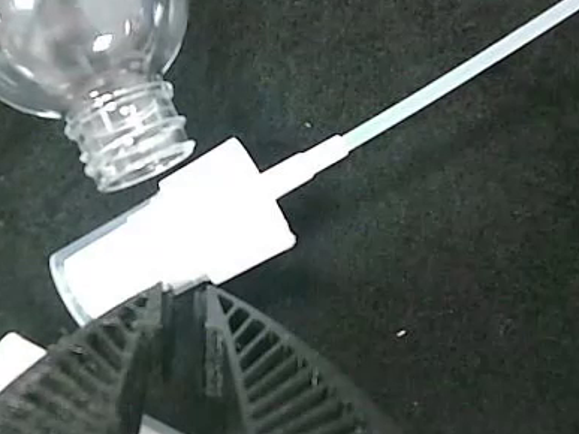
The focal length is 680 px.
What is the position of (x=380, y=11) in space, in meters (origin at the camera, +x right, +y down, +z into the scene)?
(0.022, -0.049, 0.164)

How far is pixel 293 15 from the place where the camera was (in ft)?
0.54

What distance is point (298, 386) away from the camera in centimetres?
10.4

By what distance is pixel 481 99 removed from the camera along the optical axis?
165mm

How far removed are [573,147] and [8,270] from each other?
0.470 feet

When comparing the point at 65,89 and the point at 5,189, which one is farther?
the point at 5,189

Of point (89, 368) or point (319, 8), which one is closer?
point (89, 368)

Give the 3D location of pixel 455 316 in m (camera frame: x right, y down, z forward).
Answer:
(0.039, 0.024, 0.166)

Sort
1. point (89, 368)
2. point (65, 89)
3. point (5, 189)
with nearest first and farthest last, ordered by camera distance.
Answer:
1. point (89, 368)
2. point (65, 89)
3. point (5, 189)

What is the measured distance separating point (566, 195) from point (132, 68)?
0.10 meters

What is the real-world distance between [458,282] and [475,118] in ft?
0.13

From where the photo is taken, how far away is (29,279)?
172mm

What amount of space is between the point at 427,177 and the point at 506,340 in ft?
0.14

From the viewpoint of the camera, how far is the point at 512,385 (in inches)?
6.60

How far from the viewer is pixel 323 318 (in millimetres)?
164

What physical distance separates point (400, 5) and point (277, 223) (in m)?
0.06

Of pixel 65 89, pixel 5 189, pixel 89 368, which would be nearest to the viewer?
pixel 89 368

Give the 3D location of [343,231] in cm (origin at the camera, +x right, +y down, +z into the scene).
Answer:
(1.3, 0.3, 16.4)

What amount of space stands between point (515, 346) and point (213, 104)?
9.2cm

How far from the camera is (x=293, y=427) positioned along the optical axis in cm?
9.8

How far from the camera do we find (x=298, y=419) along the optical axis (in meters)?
0.10

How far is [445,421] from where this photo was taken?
165 millimetres
